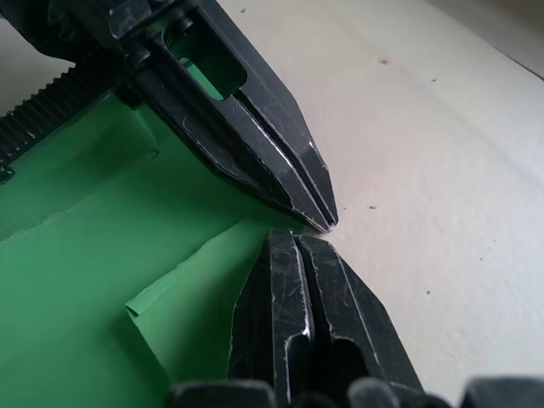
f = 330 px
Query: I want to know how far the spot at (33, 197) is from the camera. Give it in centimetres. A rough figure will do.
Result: 11 cm
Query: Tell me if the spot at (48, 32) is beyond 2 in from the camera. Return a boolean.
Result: True
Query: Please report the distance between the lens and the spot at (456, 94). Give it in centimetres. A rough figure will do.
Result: 15 cm
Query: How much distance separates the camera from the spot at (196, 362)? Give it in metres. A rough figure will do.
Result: 0.08 m
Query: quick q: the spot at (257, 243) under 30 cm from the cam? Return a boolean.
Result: True
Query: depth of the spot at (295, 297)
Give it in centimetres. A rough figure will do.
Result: 7 cm
